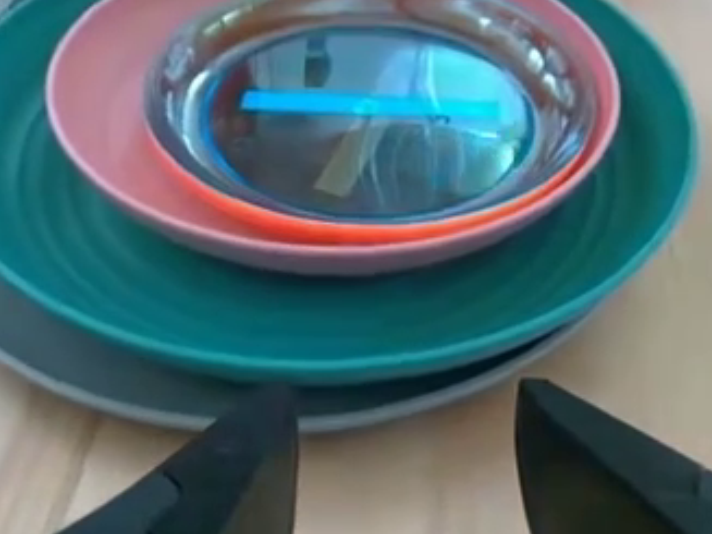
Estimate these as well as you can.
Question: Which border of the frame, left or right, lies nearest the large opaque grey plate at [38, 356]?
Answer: left

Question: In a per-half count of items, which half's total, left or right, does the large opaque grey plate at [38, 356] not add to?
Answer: right

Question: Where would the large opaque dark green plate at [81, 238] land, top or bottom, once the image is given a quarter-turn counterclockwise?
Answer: bottom

